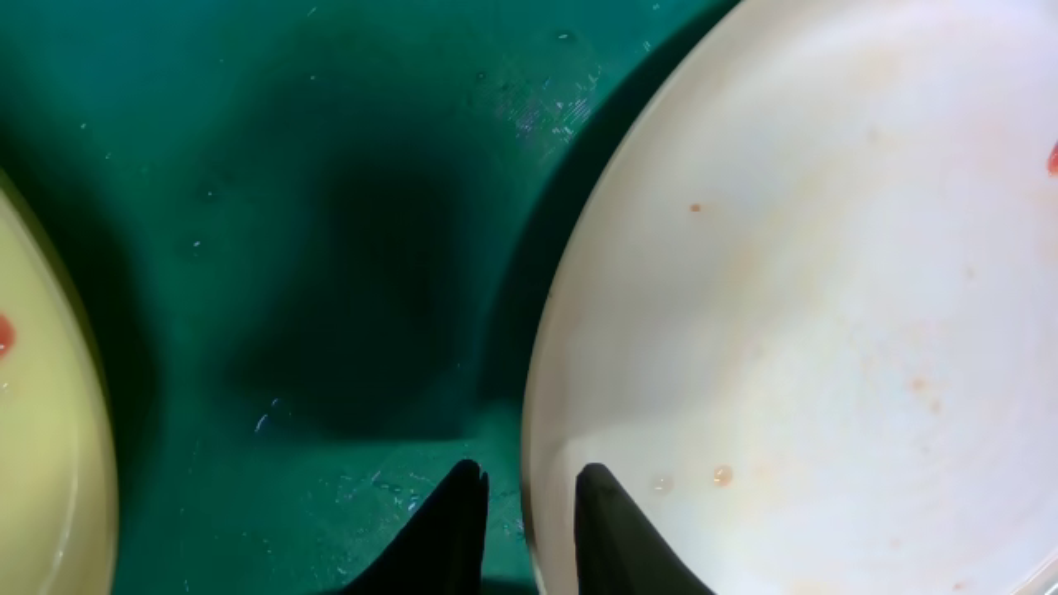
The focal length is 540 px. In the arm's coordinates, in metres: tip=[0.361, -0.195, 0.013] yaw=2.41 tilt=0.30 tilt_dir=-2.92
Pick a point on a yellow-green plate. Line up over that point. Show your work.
Yellow-green plate: pixel (40, 432)
Where the gripper would land: (514, 449)
Gap right in the image ≈ -0.082 m
Gap up in the image ≈ 0.011 m
Image right, in the arm's axes = (cos(yaw), sin(yaw)) = (cos(2.41), sin(2.41)) = (-0.744, 0.668)
Image up, in the arm's axes = (-sin(yaw), cos(yaw)) = (-0.668, -0.744)
Move = gap right · image right + gap up · image up = -0.082 · (-0.744, 0.668) + 0.011 · (-0.668, -0.744) = (0.054, -0.063) m
Goal = tip + move = (0.361, -0.195) + (0.054, -0.063) = (0.415, -0.258) m
Distance to move = √(0.054² + (-0.063)²) = 0.083 m
Lined up before the move (within 0.02 m)? 0.083 ≥ 0.02, so no
